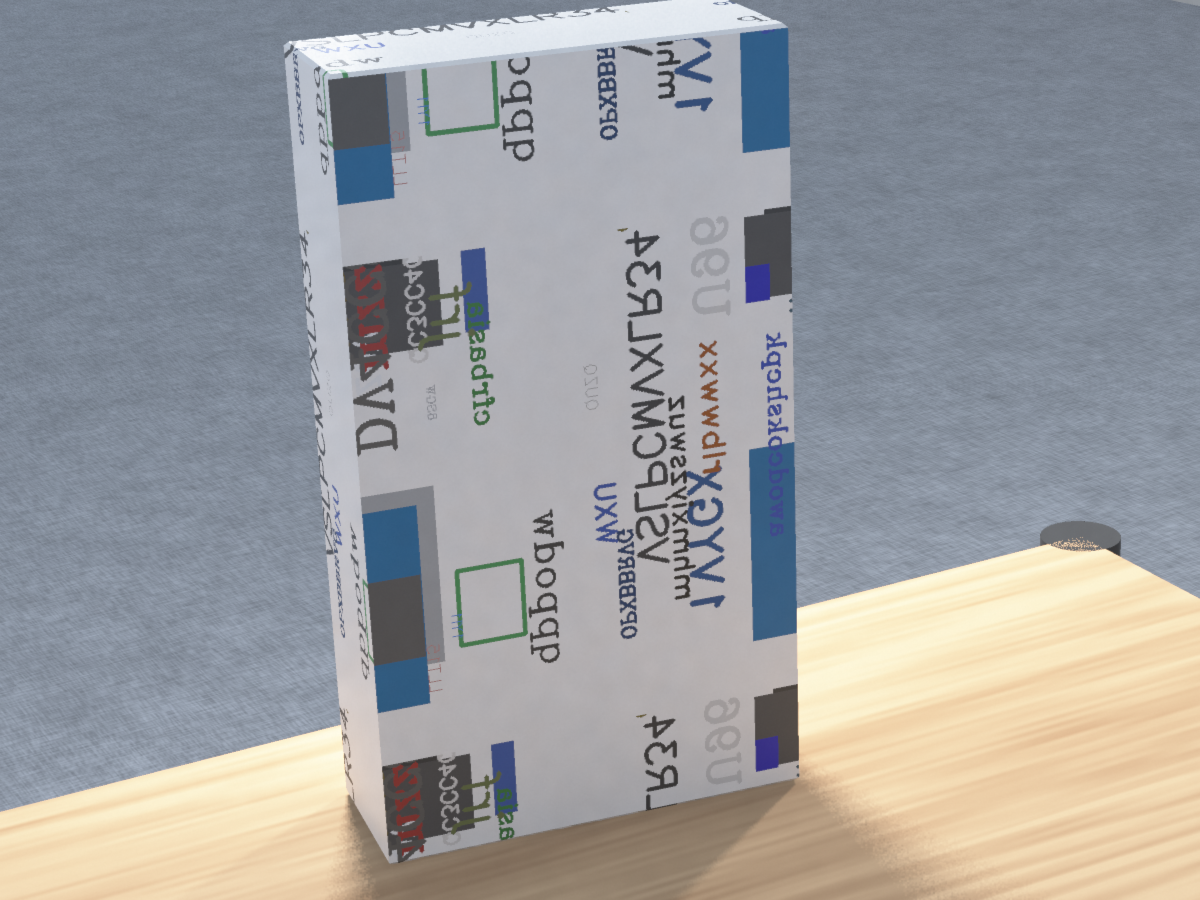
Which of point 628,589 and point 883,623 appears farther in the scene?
point 883,623

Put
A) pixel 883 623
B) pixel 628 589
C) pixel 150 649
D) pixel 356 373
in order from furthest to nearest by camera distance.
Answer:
pixel 150 649 → pixel 883 623 → pixel 628 589 → pixel 356 373

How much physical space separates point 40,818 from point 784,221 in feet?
0.672

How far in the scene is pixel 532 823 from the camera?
53.5 centimetres

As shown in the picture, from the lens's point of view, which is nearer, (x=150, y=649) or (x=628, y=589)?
(x=628, y=589)

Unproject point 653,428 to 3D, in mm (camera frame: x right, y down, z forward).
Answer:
(11, -4, 515)

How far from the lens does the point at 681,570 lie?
528 millimetres

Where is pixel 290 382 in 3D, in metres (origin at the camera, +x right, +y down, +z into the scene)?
(-0.317, -0.069, 2.628)

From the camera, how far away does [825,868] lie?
519 mm

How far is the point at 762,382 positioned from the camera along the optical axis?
0.520 metres

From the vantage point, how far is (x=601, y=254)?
19.64 inches

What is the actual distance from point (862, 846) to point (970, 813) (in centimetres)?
2.7

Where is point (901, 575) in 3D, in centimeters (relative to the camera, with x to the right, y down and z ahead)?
(24.7, 10.3, 210.3)

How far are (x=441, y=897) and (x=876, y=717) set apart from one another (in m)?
0.119

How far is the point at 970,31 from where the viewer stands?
13.596 ft

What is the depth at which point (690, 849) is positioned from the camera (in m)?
0.528

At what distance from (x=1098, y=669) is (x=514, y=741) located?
15.3cm

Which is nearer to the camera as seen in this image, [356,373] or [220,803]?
[356,373]

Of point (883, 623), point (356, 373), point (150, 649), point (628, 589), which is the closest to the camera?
point (356, 373)

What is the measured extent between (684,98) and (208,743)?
4.706 ft

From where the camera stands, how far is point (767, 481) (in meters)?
0.528

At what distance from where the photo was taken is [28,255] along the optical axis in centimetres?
311.9

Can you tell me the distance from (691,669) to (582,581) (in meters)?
0.033
